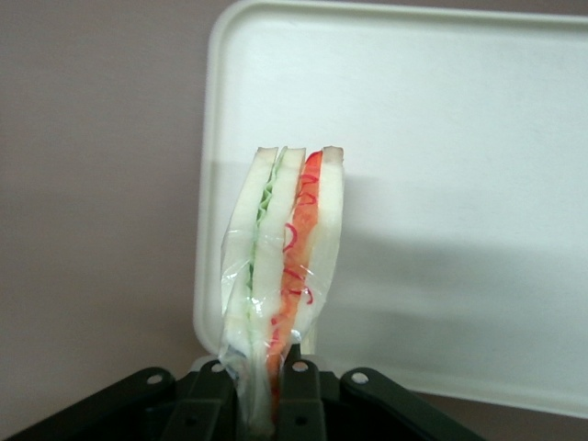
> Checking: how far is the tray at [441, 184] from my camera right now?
Close to 25.2 centimetres.
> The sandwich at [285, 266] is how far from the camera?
Maybe 15.3 centimetres.
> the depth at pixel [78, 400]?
Looks like 32.3 centimetres.
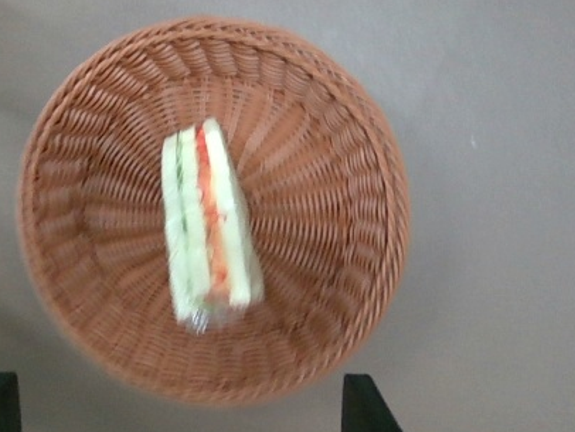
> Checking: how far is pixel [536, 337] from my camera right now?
Close to 47.7 centimetres.
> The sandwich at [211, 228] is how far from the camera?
Maybe 36.0 centimetres.
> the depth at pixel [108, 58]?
Looks like 37.5 centimetres.
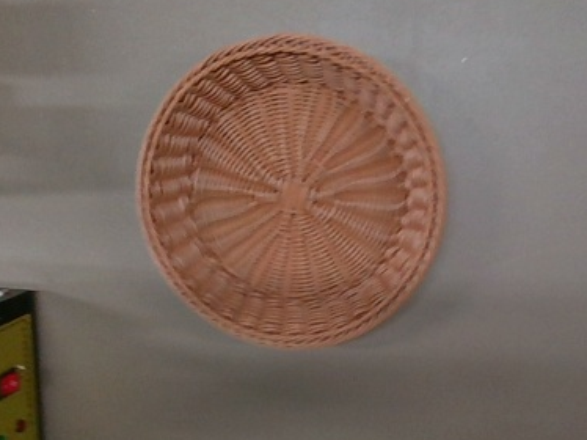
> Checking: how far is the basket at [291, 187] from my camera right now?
Close to 62.5 centimetres.
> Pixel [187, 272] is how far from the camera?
Maybe 62.6 centimetres.
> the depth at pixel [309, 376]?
Looks like 65.8 centimetres.
